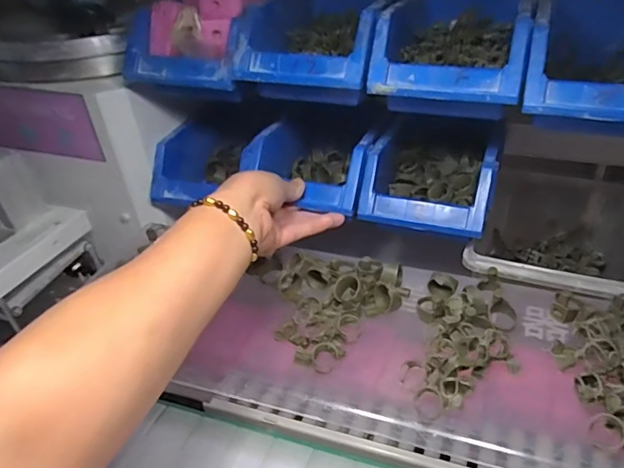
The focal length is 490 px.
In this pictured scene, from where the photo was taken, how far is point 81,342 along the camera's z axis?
263mm

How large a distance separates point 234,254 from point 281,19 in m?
0.27

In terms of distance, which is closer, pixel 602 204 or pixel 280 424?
pixel 280 424

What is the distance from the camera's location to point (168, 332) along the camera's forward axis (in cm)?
29.8

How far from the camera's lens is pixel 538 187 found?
1.915ft

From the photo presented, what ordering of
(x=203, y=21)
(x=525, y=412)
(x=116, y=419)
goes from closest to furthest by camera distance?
(x=116, y=419) → (x=525, y=412) → (x=203, y=21)

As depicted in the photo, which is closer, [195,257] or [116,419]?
[116,419]

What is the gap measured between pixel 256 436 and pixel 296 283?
14.1cm

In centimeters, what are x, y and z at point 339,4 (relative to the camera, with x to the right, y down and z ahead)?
(3.2, -25.9, 55.5)

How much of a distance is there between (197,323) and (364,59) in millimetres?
247

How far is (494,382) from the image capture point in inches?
17.35

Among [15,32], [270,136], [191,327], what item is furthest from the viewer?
[15,32]

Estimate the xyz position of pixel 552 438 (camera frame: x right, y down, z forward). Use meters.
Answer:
(0.213, 0.181, 0.419)

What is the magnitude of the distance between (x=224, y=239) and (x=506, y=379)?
284mm

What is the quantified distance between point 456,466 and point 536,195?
0.34 meters

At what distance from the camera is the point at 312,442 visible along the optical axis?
0.45 m

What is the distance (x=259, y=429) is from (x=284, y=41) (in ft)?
1.25

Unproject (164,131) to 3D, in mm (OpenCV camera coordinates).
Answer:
(-169, -120, 597)

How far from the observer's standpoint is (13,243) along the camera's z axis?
0.56m

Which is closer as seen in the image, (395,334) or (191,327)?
(191,327)

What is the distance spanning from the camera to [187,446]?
0.46 metres

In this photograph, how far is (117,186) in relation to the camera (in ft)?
1.96

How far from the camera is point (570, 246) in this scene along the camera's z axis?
558mm
